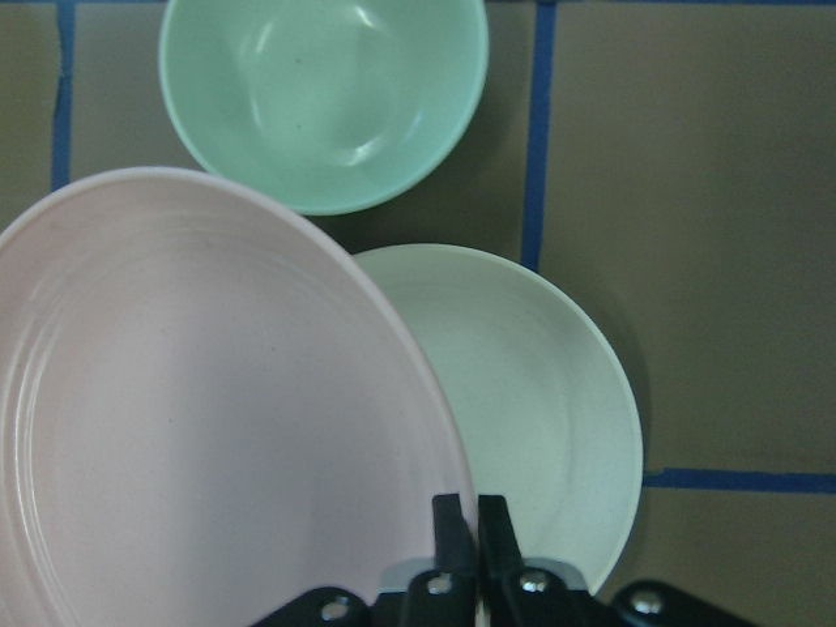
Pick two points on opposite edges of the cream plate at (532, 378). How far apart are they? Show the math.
Actual span ≈ 15.8 cm
Edge pixels: (455, 247), (616, 558)
Apparent span = sqrt((616 - 455)^2 + (558 - 247)^2) = 350 px
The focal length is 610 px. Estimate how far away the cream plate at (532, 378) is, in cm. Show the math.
Depth = focal length * actual span / apparent span = 610 * 15.8 / 350 = 27.5 cm
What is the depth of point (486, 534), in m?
0.14
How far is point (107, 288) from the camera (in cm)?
19.3
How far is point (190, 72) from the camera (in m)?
0.27
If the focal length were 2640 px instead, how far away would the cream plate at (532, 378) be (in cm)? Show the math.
Depth = focal length * actual span / apparent span = 2640 * 15.8 / 350 = 119.2 cm
